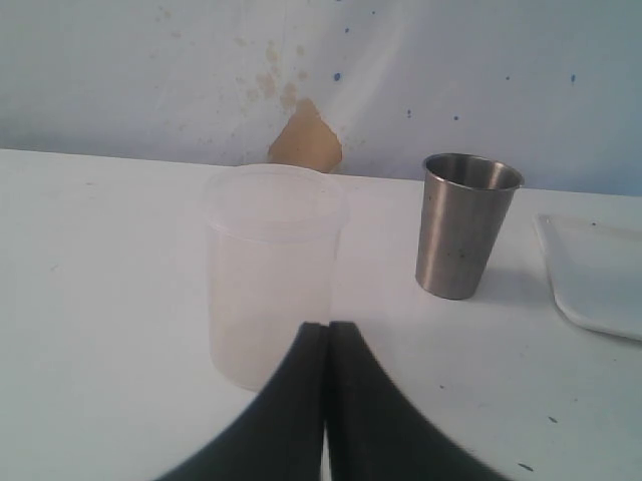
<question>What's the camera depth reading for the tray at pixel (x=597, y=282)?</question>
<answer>51.4cm.</answer>
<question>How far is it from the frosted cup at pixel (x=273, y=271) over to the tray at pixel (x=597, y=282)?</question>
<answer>38.7cm.</answer>
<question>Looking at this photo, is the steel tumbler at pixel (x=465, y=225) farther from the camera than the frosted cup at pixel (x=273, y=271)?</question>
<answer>Yes.</answer>
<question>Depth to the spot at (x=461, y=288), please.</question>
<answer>46.6cm.</answer>
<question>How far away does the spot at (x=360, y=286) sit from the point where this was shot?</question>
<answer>48.2cm.</answer>
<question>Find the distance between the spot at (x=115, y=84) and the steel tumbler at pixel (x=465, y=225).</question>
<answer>56.7cm.</answer>
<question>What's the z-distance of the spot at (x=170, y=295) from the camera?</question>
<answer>44.8cm.</answer>
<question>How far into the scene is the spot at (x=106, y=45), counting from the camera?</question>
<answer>71.0cm.</answer>
